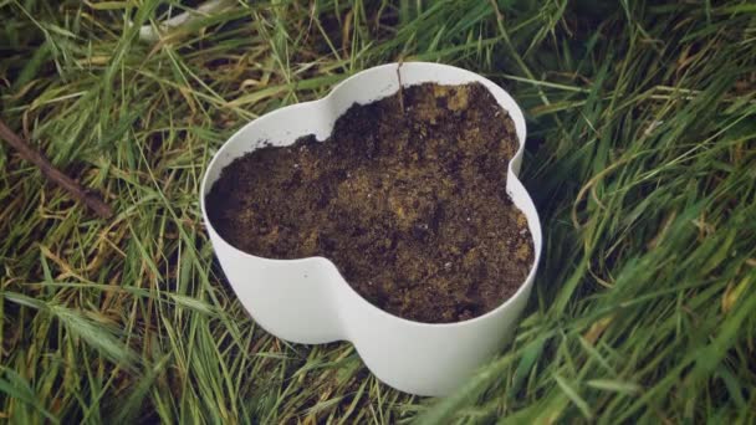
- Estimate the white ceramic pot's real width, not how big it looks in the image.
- 17.3 cm.
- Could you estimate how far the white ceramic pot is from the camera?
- 65.7 cm.
